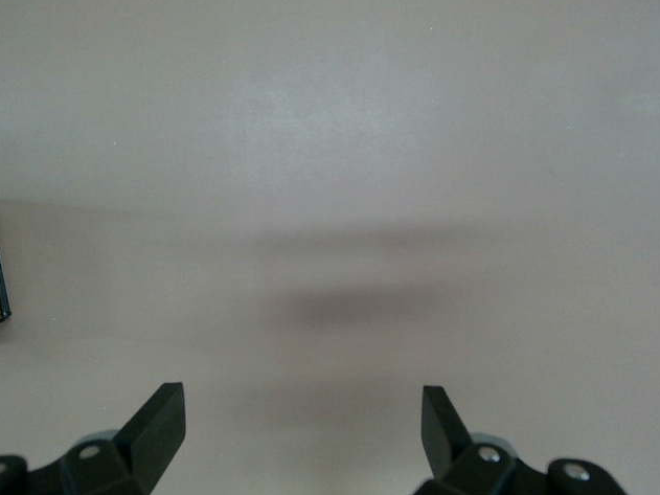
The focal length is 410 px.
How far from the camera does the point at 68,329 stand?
1.750ft

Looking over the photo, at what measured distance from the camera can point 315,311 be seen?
1.713ft

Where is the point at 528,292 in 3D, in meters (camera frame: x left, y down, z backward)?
(-0.254, 0.058, -0.512)

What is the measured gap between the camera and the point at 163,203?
501mm

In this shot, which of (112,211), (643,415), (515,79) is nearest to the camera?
(515,79)

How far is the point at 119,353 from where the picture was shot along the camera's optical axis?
538 millimetres

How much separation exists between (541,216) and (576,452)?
1.112 feet

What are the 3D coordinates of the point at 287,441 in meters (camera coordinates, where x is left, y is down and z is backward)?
(0.059, 0.268, -0.557)

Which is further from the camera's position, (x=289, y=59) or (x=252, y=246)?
(x=252, y=246)

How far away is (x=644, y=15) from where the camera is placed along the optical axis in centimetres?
45.0

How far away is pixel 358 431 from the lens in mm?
552

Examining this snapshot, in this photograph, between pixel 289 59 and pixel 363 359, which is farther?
pixel 363 359

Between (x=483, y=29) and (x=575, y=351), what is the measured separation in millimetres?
419

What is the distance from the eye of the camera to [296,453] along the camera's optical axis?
560mm

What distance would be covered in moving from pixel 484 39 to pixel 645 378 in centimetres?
48.6

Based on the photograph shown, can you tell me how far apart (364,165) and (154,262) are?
0.29 meters

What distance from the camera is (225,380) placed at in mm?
542

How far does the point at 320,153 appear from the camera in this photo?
1.594 feet

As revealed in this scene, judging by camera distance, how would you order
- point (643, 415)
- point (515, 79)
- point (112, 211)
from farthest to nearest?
point (643, 415), point (112, 211), point (515, 79)

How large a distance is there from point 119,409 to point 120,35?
0.48 metres

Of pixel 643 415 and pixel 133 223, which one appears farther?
pixel 643 415

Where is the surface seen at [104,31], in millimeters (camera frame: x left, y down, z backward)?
(260, -248, -465)

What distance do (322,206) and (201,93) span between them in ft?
0.64
